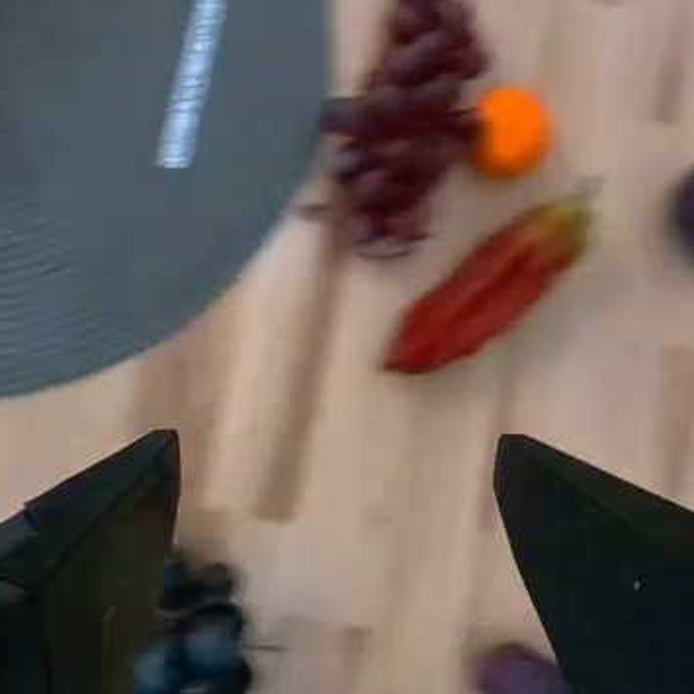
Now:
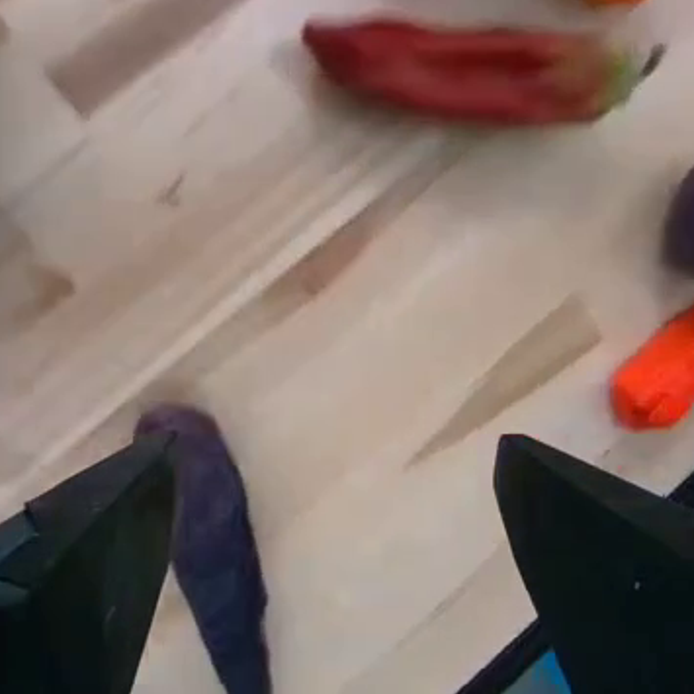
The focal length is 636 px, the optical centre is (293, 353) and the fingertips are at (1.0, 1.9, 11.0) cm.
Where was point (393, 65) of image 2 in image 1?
[446, 339]
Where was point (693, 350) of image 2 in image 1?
out of view
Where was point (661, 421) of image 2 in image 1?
out of view
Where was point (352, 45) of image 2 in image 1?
[417, 349]
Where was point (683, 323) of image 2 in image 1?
out of view
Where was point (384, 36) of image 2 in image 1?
[424, 328]
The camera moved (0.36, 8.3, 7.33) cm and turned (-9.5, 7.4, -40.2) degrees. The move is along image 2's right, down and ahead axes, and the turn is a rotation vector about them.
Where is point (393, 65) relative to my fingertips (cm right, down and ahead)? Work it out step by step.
Same point in image 1: (446, 339)
Lens distortion: small
Corrected for the turn = (446, 339) rotated by (9.5, -7.4, 40.2) degrees = (377, 316)
Parallax in y = 316 − 65 = 251 px
Pixels from centre = 316 − 353 = -37 px
Depth = (focal length × move down − pixels from centre × move ahead) ÷ parallax = (636 × 8.3 − (-37) × 7.33) ÷ 251 = (5278.8 − (-271.21)) ÷ 251 = 5550.01 ÷ 251 = 22.1 cm
Right of the camera = (x − centre x) × depth ÷ focal length = (393 − 293) × 22.1 ÷ 636 = 3.5 cm
Down from the camera = (y − centre y) × depth ÷ focal length = (65 − 353) × 22.1 ÷ 636 = -10.0 cm
From the fingertips = (right, down, depth) − fingertips = (3.5, -10.0, 22.1) − (1.0, 1.9, 11.0) = (2.5, -11.9, 11.1) cm
If I closed now, would that point be between the fingertips? no
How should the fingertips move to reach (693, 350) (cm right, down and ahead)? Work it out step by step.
Same point in image 1: out of view, so can't triangulate
Depth ≈ 28.8 cm
Right of the camera ≈ 18.3 cm
Down from the camera ≈ -0.1 cm
From the fingertips = (right, down, depth) − fingertips = (18.3, -0.1, 28.8) − (1.0, 1.9, 11.0) = (17.3, -2.0, 17.8) cm
If I closed now, would that point be between the fingertips? no
